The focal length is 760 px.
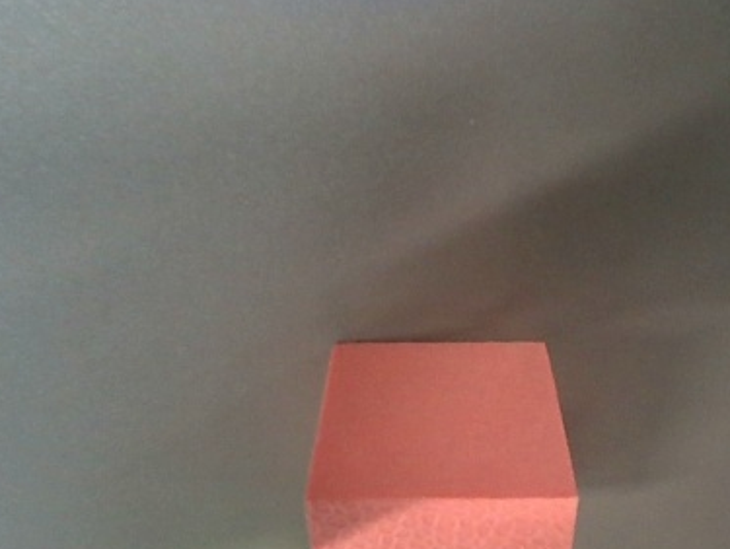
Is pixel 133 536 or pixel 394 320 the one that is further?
pixel 133 536

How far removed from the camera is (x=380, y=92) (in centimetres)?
17.6

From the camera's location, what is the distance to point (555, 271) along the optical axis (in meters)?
0.194

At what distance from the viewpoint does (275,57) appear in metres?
0.175

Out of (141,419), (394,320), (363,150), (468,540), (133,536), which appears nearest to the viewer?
(468,540)

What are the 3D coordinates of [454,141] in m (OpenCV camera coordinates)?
(0.021, -0.031, 0.180)

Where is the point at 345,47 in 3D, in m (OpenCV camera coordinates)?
(-0.004, -0.050, 0.172)

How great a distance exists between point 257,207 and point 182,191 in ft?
0.061

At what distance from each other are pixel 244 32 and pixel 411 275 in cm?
7.0

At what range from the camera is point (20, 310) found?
214 mm

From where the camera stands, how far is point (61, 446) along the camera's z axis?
23.8cm

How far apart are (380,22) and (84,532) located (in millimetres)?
191

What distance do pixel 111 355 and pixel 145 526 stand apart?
69 mm

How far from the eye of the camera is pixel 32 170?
0.637 ft

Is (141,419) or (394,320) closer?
(394,320)

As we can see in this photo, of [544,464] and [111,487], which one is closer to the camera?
[544,464]

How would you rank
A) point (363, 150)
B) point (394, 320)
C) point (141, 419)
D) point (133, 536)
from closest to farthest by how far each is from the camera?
point (363, 150)
point (394, 320)
point (141, 419)
point (133, 536)

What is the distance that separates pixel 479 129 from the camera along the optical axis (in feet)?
0.582

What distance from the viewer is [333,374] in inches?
7.84

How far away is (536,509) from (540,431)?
23mm

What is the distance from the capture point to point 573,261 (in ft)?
0.629

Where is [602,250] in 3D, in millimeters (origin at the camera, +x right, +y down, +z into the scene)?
(61, -6, 189)

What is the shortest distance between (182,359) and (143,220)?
0.042m
